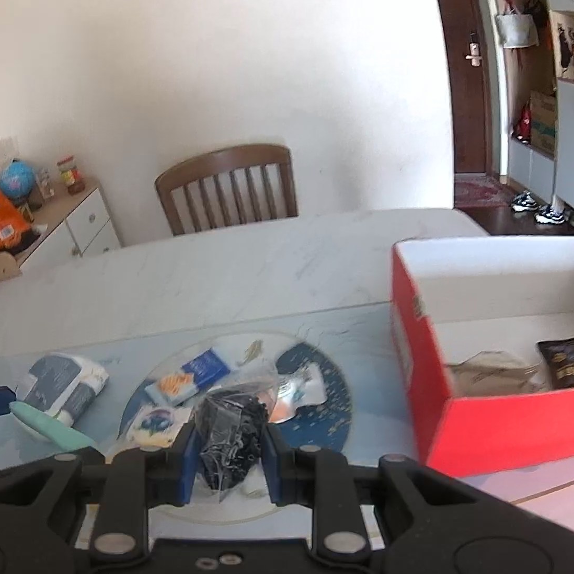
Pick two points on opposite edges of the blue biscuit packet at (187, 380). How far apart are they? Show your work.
Real span ≈ 8.9 cm
Endpoints: (154, 401), (222, 360)
Span in the image = √((222 − 154)² + (401 − 360)²) = 79 px
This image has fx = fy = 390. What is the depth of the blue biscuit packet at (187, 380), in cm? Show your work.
Distance from the camera = focal length × real span ÷ span in the image = 390 × 8.9 ÷ 79 = 43.9 cm
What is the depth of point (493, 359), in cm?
29.5
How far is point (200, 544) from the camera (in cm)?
5.6
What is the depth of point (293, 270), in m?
0.574
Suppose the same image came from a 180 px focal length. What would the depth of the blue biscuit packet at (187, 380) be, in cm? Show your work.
Distance from the camera = focal length × real span ÷ span in the image = 180 × 8.9 ÷ 79 = 20.3 cm
